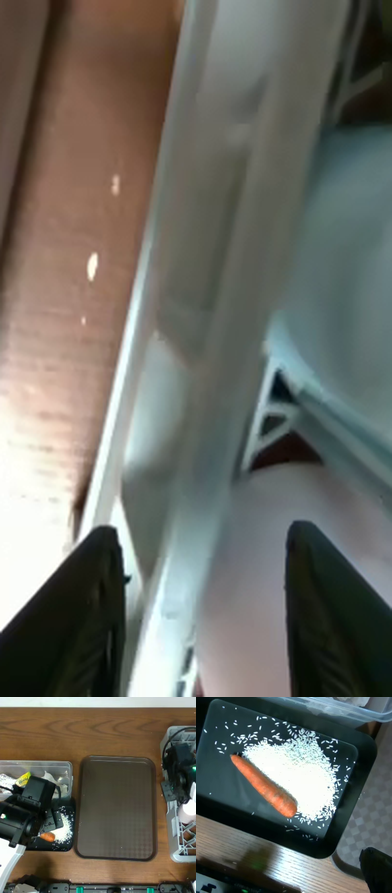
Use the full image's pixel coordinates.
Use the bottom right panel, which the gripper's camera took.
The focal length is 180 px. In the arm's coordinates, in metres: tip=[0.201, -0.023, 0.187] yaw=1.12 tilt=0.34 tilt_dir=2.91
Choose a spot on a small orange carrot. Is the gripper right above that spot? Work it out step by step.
Small orange carrot: pixel (264, 791)
Spot straight below the gripper: (283, 803)
Error right in the picture ≈ -0.029 m
Error up in the picture ≈ 0.017 m
Picture right, in the arm's axes = (cos(yaw), sin(yaw)) = (cos(1.12), sin(1.12)) = (0.436, 0.900)
Picture up, in the arm's axes = (-sin(yaw), cos(yaw)) = (-0.900, 0.436)
Move = error right · picture right + error up · picture up = -0.029 · (0.436, 0.900) + 0.017 · (-0.900, 0.436) = (-0.028, -0.019) m
Target = tip + move = (0.201, -0.023) + (-0.028, -0.019) = (0.173, -0.042) m
Distance to move = √((-0.028)² + (-0.019)²) = 0.034 m
Lined up (within 0.02 m)? 0.034 ≥ 0.02, so no
